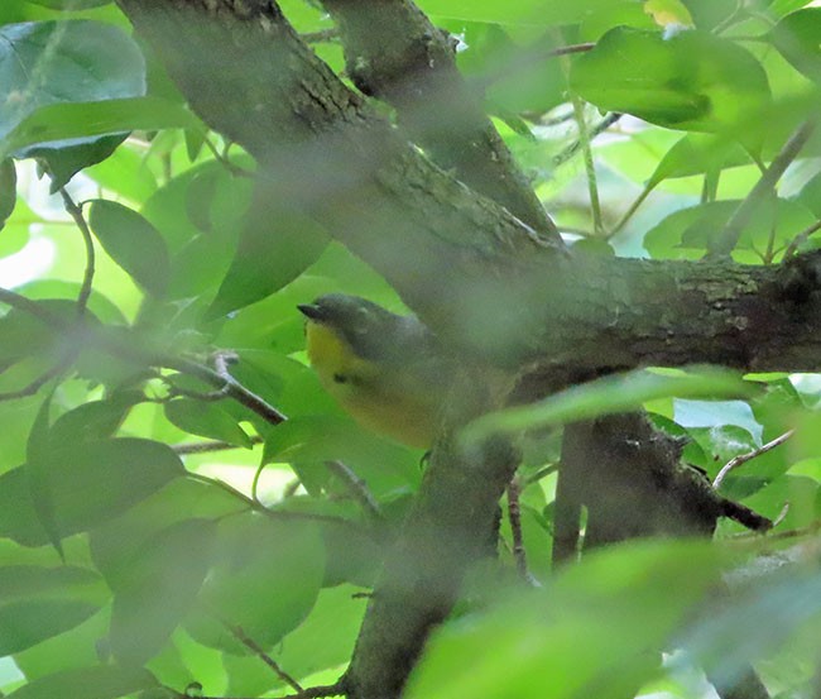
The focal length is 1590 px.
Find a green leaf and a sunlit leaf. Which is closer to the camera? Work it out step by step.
Green leaf: at (605, 401), depth ≈ 47.7 cm
Sunlit leaf: at (671, 79), depth ≈ 75.9 cm
Compare the depths: 47.7 < 75.9
Answer: green leaf
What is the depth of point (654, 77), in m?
0.763
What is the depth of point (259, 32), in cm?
71.5
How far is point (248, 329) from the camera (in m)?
1.009
